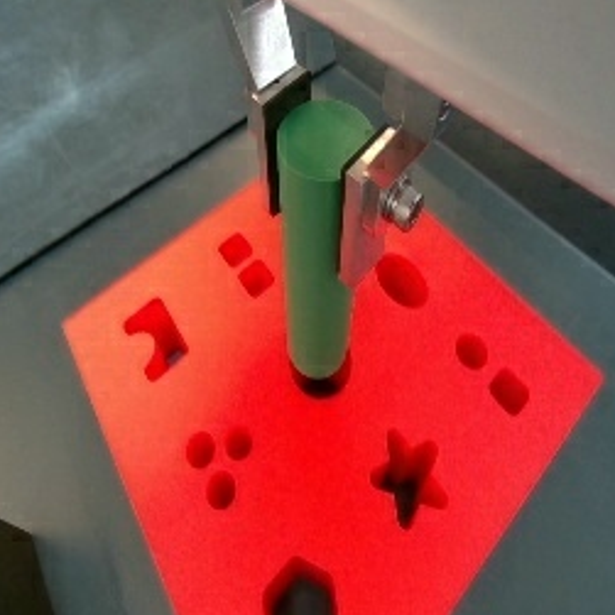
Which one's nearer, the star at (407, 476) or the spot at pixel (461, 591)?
The spot at pixel (461, 591) is closest.
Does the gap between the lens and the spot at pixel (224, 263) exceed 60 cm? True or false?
false
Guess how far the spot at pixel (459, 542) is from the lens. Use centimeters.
It's 17.8 cm away.
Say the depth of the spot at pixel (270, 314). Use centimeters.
The camera is 23.6 cm from the spot at pixel (270, 314).
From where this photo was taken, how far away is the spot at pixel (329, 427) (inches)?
Somewhere near 8.0 in.
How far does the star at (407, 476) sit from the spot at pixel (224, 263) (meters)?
~0.151 m
